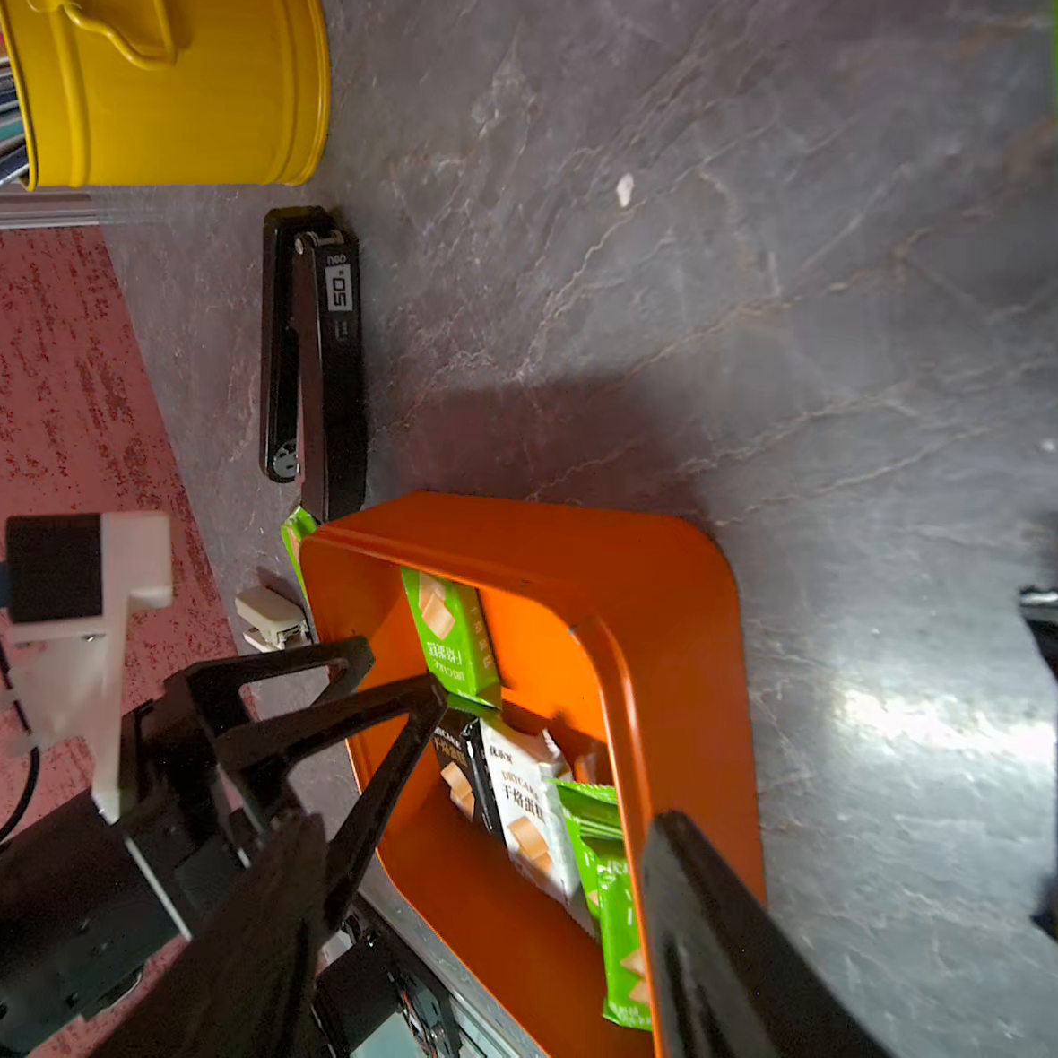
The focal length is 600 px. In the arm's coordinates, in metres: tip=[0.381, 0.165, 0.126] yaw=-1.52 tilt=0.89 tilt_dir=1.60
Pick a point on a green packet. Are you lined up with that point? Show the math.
Green packet: pixel (442, 603)
Where the gripper would land, going straight down: (817, 592)
Error right in the picture ≈ -0.144 m
Error up in the picture ≈ -0.071 m
Picture right, in the arm's axes = (cos(yaw), sin(yaw)) = (cos(-1.52), sin(-1.52)) = (0.051, -0.999)
Picture up, in the arm's axes = (-sin(yaw), cos(yaw)) = (0.999, 0.051)
Move = error right × picture right + error up × picture up = -0.144 × (0.051, -0.999) + (-0.071) × (0.999, 0.051) = (-0.078, 0.140) m
Goal = tip + move = (0.381, 0.165) + (-0.078, 0.140) = (0.303, 0.305) m
Distance to move = √((-0.078)² + 0.140²) = 0.160 m
Lined up (within 0.02 m)? 0.160 ≥ 0.02, so no
